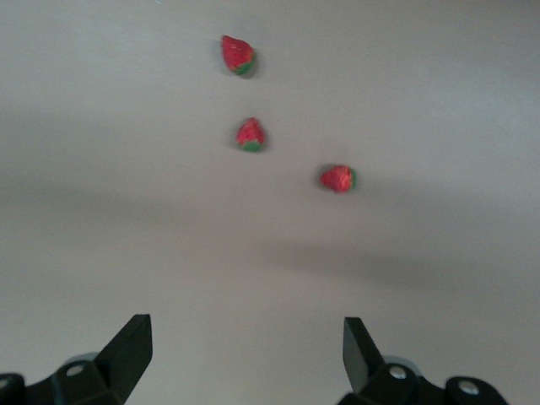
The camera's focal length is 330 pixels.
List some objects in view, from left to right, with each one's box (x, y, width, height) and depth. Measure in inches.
- red strawberry: [221, 35, 34, 40]; 12.8 in
- red strawberry: [235, 117, 29, 35]; 13.6 in
- red strawberry: [320, 165, 36, 28]; 14.1 in

